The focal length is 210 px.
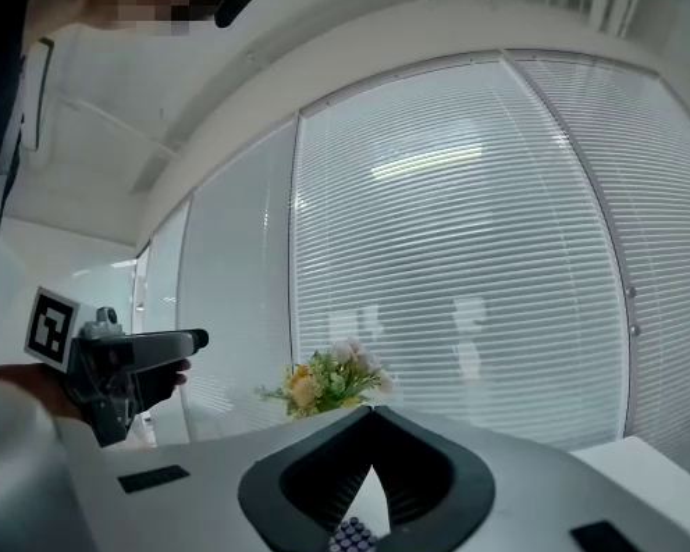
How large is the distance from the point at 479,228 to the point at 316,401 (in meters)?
0.59

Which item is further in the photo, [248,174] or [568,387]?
[248,174]

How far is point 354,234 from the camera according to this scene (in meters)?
0.71

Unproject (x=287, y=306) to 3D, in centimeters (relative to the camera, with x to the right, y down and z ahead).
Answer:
(-22.2, 11.4, 79.7)

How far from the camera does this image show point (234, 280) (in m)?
1.00

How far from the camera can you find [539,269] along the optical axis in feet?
1.36

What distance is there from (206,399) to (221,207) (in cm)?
112.0

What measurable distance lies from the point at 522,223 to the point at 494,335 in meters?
0.33

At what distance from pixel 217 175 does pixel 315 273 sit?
120.7 cm

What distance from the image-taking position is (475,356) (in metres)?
0.46

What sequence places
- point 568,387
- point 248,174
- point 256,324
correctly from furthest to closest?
1. point 248,174
2. point 256,324
3. point 568,387

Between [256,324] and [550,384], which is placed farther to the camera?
[256,324]

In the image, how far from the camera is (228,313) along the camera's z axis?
3.233 ft

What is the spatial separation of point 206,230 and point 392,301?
1270 mm

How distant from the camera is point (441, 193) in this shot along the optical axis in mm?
591

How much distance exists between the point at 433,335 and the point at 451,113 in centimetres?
80.6

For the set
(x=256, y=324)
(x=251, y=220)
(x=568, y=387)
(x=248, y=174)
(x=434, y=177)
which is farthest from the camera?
(x=248, y=174)

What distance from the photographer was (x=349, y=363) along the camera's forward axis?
415 mm

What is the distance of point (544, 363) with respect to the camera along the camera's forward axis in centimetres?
35.9

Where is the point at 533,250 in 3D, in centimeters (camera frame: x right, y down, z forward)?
(49.9, -8.2, 43.1)

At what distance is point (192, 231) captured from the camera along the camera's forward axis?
1.37 m

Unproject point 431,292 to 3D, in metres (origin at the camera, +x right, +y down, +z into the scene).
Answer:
(0.241, 0.044, 0.549)
